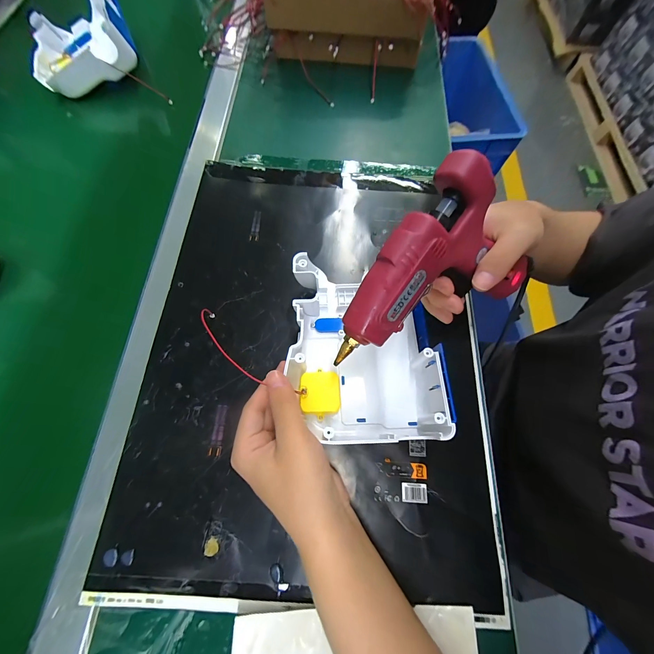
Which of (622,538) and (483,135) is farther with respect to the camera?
(483,135)

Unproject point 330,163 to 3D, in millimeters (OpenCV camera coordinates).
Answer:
(5, -239, 404)

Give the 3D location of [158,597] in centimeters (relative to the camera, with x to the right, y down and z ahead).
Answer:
(-14.1, 22.6, 23.2)

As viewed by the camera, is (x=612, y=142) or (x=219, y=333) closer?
(x=219, y=333)

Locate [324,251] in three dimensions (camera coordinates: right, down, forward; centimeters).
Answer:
(-0.3, -9.5, 35.0)

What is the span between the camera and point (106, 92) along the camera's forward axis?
0.44 metres

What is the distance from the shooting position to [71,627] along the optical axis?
0.22 meters

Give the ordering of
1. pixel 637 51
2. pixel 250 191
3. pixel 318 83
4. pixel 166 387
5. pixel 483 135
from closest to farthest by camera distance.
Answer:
1. pixel 166 387
2. pixel 250 191
3. pixel 318 83
4. pixel 483 135
5. pixel 637 51

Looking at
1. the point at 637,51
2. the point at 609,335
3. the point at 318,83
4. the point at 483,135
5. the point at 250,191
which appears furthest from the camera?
the point at 637,51

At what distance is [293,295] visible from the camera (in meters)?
0.33

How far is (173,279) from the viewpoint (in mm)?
328

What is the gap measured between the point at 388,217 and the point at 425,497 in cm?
33.2

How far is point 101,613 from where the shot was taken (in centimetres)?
22.4

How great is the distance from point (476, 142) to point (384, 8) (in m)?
0.40

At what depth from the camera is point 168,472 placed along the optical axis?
0.852 ft

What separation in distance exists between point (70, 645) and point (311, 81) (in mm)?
731

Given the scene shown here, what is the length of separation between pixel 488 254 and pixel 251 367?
0.24m

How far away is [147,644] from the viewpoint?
22.3 centimetres

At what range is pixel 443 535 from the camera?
0.25 meters

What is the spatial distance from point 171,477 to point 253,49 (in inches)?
26.70

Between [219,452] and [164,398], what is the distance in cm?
8.0

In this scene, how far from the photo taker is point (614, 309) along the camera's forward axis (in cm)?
25.4

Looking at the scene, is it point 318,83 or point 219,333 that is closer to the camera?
point 219,333
